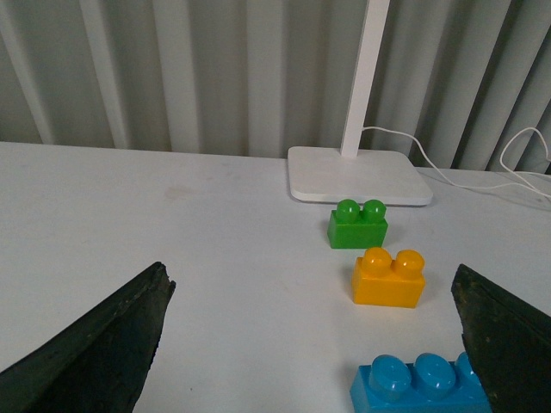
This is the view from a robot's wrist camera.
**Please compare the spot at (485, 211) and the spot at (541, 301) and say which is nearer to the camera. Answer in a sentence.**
Between the spot at (485, 211) and the spot at (541, 301), the one more in the foreground is the spot at (541, 301).

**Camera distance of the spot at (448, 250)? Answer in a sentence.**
The spot at (448, 250) appears at a camera distance of 17.0 inches.

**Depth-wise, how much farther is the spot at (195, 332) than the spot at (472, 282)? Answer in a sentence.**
The difference in camera distance, the spot at (195, 332) minus the spot at (472, 282), is 8.8 inches.

